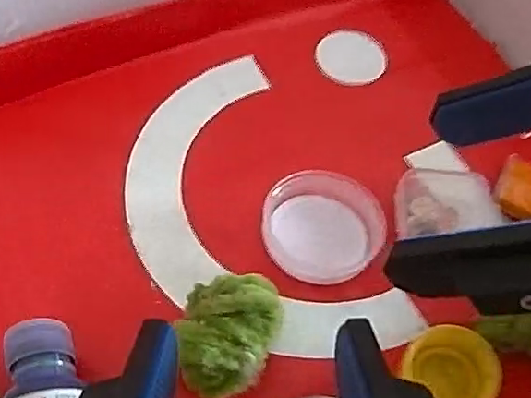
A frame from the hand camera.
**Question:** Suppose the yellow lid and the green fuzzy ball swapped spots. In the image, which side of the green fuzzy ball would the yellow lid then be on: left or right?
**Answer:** left

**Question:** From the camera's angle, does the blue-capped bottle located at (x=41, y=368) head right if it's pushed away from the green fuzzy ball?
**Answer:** no

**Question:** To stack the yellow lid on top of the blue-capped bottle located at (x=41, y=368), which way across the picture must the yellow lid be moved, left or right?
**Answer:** left

